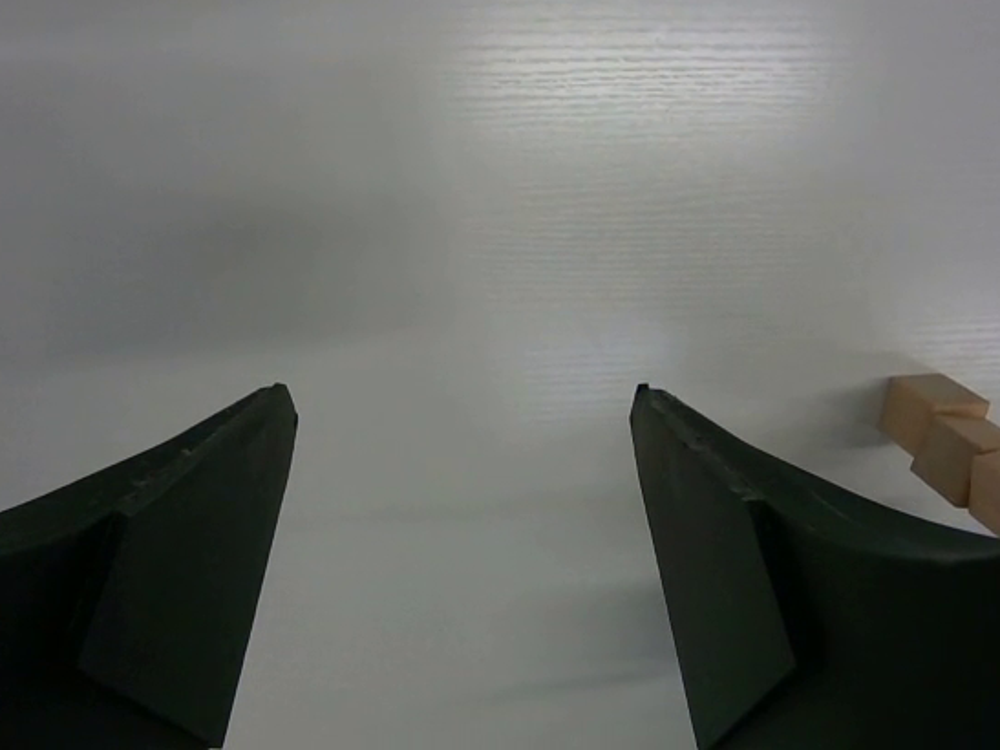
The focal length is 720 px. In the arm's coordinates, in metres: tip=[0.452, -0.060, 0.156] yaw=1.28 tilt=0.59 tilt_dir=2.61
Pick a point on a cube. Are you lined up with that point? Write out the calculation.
Cube: at (916, 397)
Spot straight below the gripper: (415, 252)
Offset right in the image ≈ 0.227 m
Offset up in the image ≈ -0.076 m
Image right, in the arm's axes = (cos(yaw), sin(yaw)) = (cos(1.28), sin(1.28)) = (0.287, 0.958)
Image up, in the arm's axes = (-sin(yaw), cos(yaw)) = (-0.958, 0.287)
Move = offset right * image right + offset up * image up = 0.227 * (0.287, 0.958) + (-0.076) * (-0.958, 0.287) = (0.138, 0.196) m
Target = tip + move = (0.452, -0.060) + (0.138, 0.196) = (0.590, 0.136) m
Distance to move = sqrt(0.138^2 + 0.196^2) = 0.240 m
Lined up (within 0.02 m)? 0.240 >= 0.02, so no
